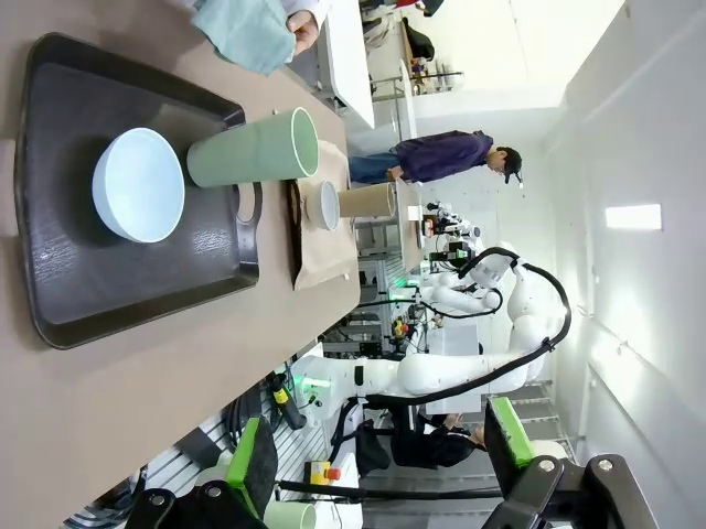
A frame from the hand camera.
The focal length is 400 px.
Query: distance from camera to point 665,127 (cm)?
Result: 221.2 cm or so.
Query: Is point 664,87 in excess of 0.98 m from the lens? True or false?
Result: true
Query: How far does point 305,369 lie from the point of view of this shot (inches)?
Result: Estimated at 45.6 in.
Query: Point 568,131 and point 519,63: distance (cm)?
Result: It comes to 116.4 cm.
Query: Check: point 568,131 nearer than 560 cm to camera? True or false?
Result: true
